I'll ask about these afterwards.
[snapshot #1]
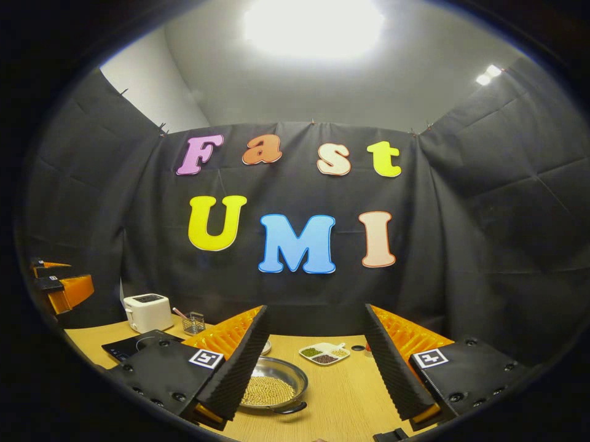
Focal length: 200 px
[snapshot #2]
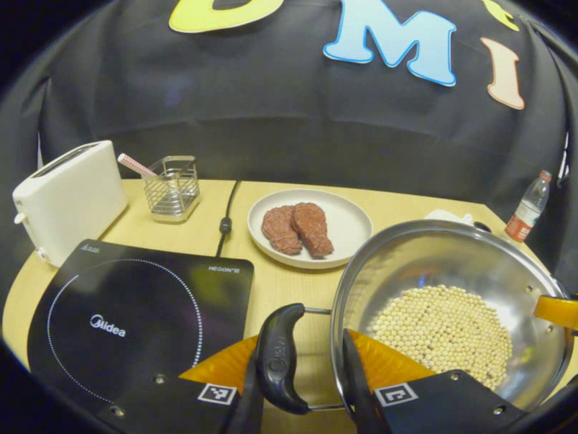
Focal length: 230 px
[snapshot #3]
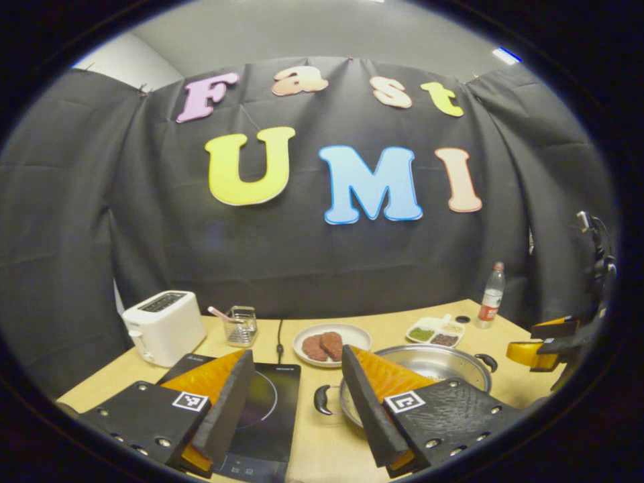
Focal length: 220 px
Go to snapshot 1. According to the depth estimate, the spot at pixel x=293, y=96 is one hundred ninety-eight centimetres from the camera.
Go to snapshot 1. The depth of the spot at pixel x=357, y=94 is one hundred eighty-three centimetres.
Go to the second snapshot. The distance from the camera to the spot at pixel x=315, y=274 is thirty-one centimetres.
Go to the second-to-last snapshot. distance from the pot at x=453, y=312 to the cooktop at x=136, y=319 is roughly thirty-two centimetres
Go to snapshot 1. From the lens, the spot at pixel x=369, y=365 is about forty-six centimetres away.
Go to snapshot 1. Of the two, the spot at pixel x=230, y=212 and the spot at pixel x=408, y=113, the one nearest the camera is the spot at pixel x=230, y=212.
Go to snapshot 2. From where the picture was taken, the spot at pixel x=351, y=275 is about sixteen centimetres away.
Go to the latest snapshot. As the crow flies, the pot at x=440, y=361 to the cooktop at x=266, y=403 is thirty-seven centimetres.
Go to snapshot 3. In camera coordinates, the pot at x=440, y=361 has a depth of thirty-five centimetres.
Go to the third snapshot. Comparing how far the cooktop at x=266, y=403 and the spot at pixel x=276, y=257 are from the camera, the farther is the spot at pixel x=276, y=257.
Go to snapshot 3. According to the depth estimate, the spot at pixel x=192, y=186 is sixty-nine centimetres from the camera.
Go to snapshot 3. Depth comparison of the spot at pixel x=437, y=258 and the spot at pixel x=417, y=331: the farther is the spot at pixel x=437, y=258.
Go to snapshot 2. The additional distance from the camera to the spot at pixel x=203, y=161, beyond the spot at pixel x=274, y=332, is forty-six centimetres.
